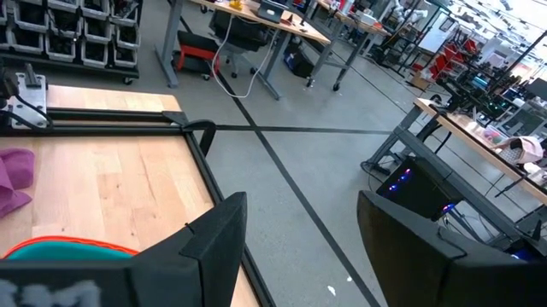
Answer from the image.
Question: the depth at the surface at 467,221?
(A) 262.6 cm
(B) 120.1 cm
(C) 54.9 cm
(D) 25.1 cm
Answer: A

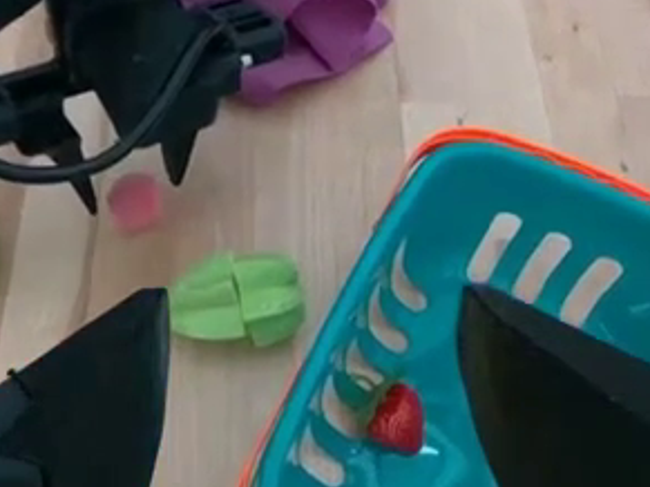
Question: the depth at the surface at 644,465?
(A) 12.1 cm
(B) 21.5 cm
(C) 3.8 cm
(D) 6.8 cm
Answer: D

